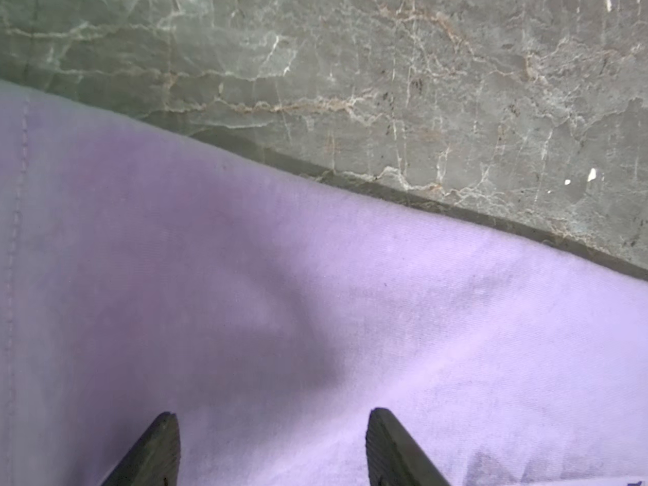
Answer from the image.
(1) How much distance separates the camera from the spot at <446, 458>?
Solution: 14.0 cm from the camera.
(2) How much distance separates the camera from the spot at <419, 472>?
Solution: 7.2 cm from the camera.
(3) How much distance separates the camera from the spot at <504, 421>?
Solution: 15.3 cm from the camera.
